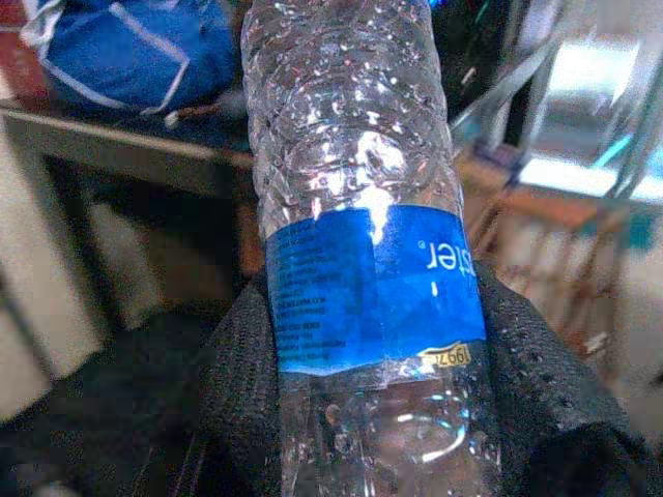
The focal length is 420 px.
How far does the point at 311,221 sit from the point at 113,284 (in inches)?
38.88

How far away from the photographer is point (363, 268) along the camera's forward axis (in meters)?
0.07

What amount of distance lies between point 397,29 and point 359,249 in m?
0.06

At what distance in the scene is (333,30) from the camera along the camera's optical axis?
0.09 meters

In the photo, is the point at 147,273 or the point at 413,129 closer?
the point at 413,129

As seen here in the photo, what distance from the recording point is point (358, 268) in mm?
69

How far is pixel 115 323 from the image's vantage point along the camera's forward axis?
94.7 centimetres

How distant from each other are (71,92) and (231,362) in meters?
0.67

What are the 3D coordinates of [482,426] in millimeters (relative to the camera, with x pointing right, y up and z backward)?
(23, -28, -67)

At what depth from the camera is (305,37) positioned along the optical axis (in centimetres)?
9.1

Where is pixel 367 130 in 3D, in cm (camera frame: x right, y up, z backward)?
(0.6, 2.3, -8.1)

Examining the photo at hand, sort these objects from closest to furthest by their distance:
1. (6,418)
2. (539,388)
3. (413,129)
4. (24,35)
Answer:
(539,388) < (413,129) < (24,35) < (6,418)

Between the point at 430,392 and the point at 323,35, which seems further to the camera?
the point at 323,35

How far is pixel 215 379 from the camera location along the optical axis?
2.53 inches

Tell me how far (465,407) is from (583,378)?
0.059 ft

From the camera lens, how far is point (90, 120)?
1.943 feet

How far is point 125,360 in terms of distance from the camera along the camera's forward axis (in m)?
0.81
